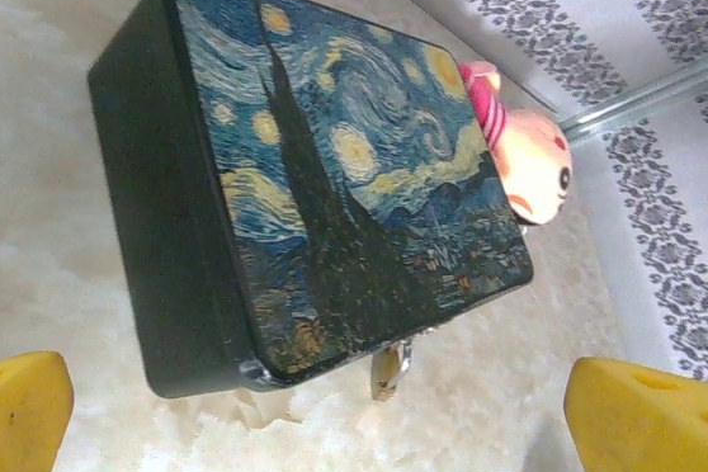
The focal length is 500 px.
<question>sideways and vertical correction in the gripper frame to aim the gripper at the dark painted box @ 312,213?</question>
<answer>0.006 m left, then 0.028 m down</answer>
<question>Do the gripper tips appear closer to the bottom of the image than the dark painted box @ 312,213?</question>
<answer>yes</answer>
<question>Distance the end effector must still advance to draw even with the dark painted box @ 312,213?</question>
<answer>0.116 m</answer>
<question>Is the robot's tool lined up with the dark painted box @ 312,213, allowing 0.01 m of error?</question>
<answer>no</answer>
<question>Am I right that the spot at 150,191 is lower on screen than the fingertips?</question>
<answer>no</answer>
